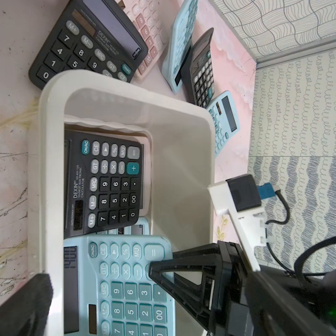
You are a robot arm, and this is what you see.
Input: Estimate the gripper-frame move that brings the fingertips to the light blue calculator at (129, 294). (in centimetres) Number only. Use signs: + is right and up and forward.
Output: (-2.3, -14.6, 9.1)
